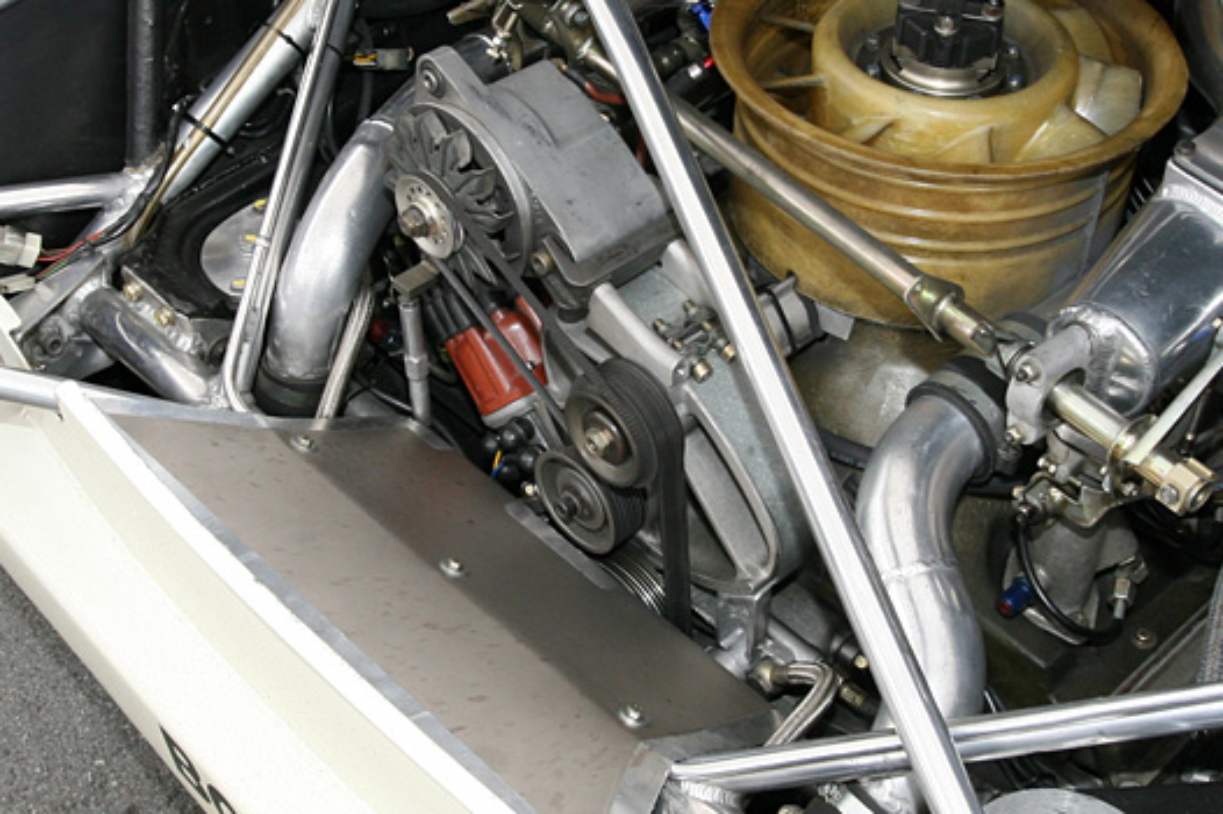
[request] Across, is the curved metal exhaust pipe at column 326, row 263 bigger than 0.03 m? (Y/N)
[reply] Y
[request] the depth at the aluminum heat shield at column 463, row 612? Reply in plain English.
[reply] The aluminum heat shield at column 463, row 612 has a depth from the camera of 1.61 m.
[request] Estimate the distance between the camera and the metal strut rod at column 798, row 450. Reply in plain English.
[reply] From where the picture was taken, the metal strut rod at column 798, row 450 is about 1.47 m away.
[request] At what distance from the camera does the curved metal exhaust pipe at column 326, row 263 appear? Reply in plain English.
[reply] The curved metal exhaust pipe at column 326, row 263 is at a depth of 1.78 m.
